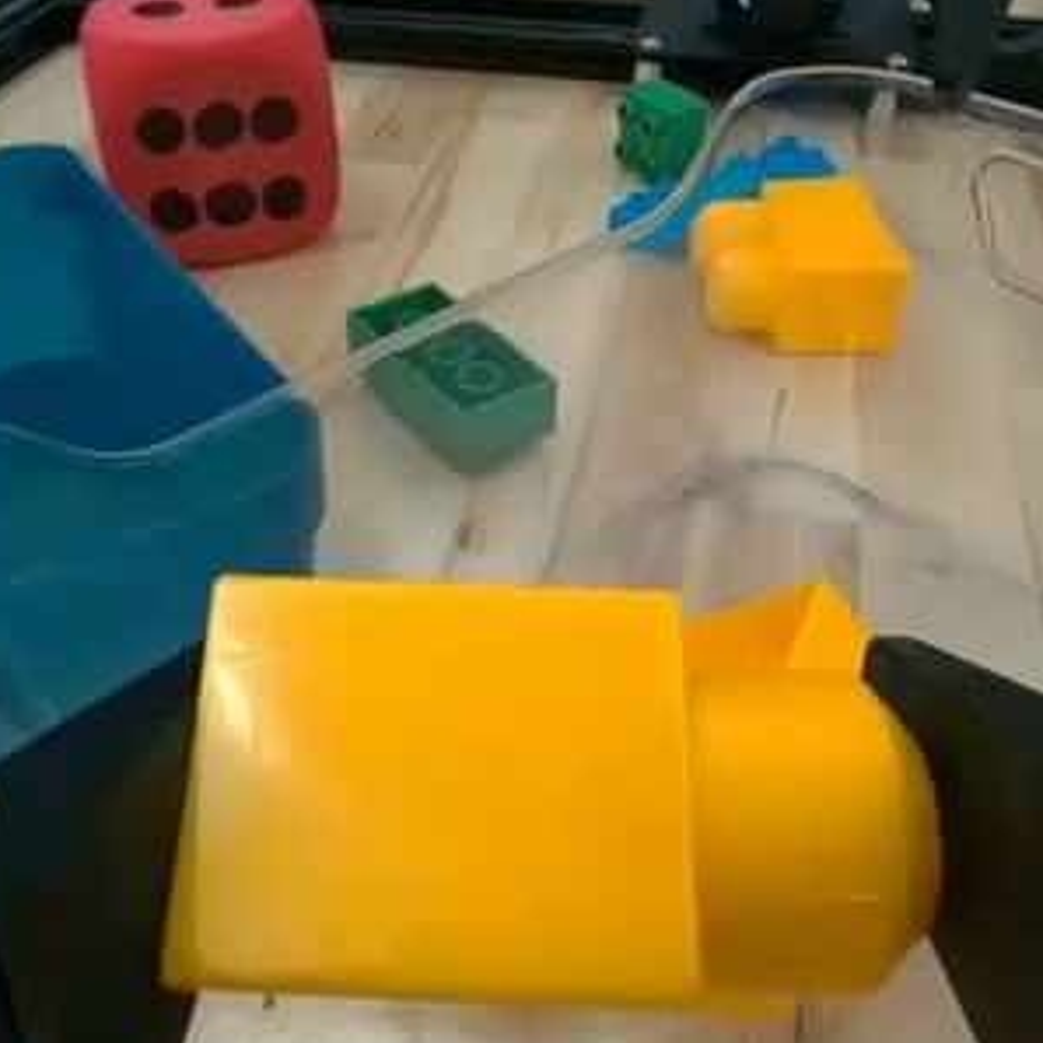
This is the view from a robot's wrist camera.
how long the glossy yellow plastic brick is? I'd guess 56 millimeters.
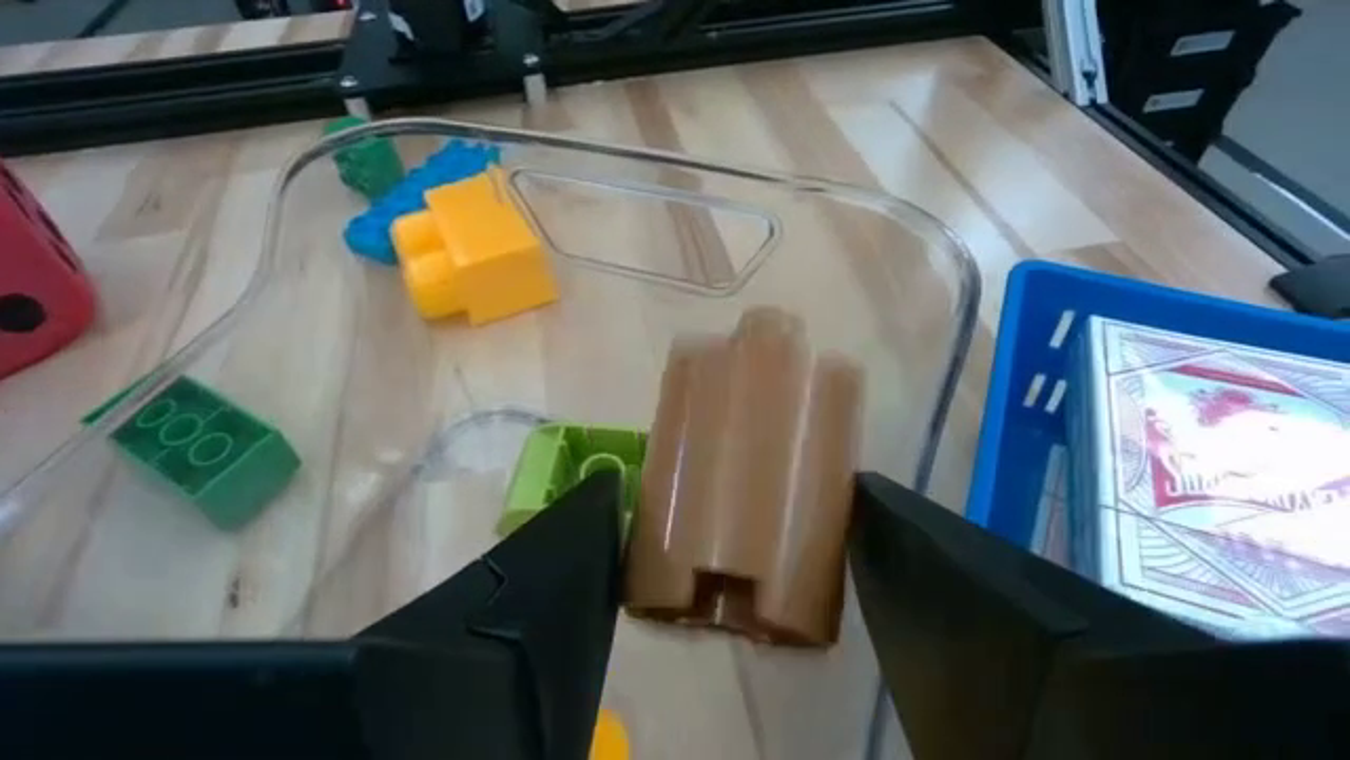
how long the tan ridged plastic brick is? I'd guess 44 millimeters.
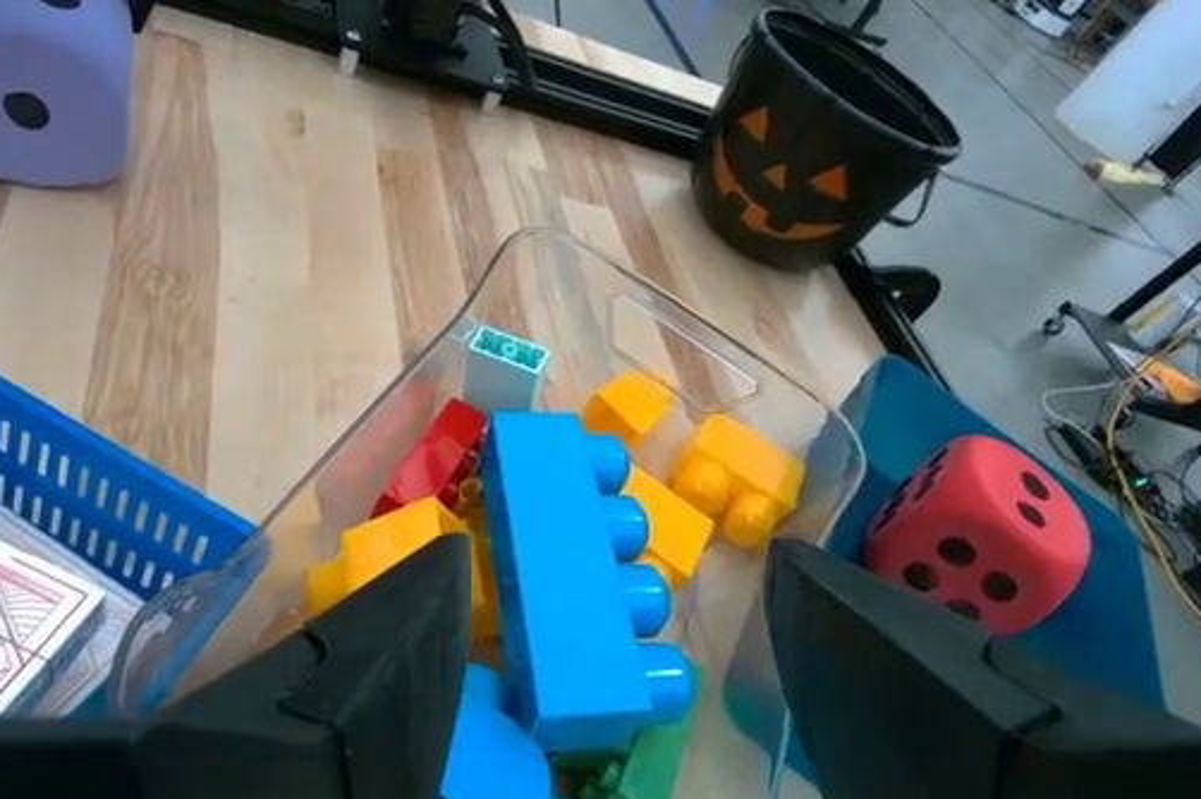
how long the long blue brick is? I'd guess 129 millimeters.
